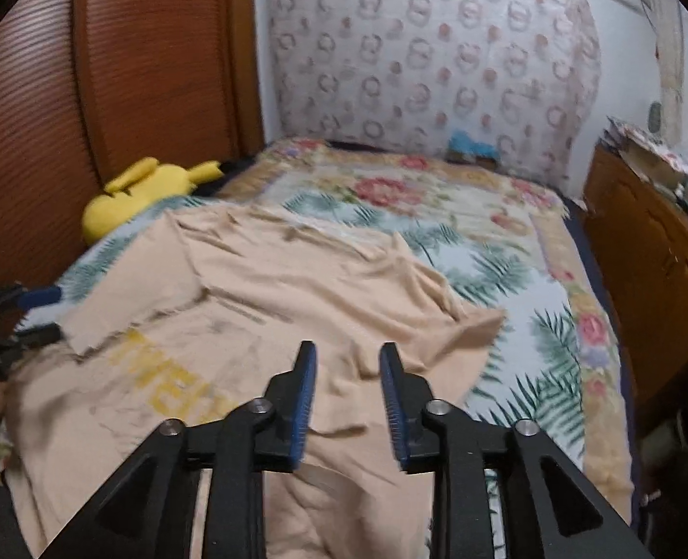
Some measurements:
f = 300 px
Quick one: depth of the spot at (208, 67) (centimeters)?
91.3 centimeters
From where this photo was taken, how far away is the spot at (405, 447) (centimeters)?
6.5 centimeters
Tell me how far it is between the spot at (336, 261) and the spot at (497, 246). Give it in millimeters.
658 millimeters
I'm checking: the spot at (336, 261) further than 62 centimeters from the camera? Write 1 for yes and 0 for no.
0
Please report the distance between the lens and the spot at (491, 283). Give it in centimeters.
29.1 centimeters
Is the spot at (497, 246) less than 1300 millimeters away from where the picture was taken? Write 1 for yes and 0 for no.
1
